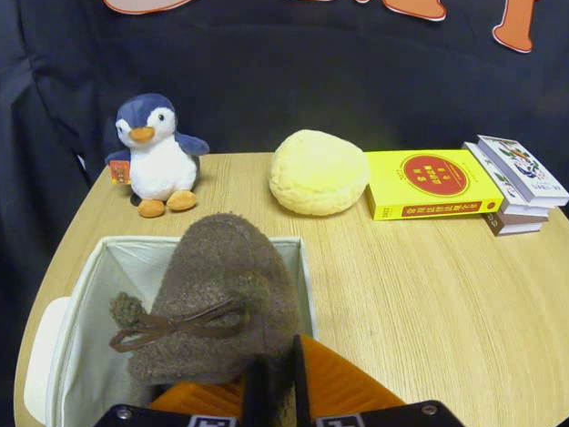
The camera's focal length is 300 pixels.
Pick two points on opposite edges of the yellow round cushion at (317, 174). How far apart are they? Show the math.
Physical span ≈ 15.8 cm
Edges: (270, 166), (368, 183)
Span in the image = √((368 - 270)² + (183 - 166)²) = 99 px
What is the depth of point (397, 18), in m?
0.451
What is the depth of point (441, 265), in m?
0.419
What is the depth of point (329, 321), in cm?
35.2
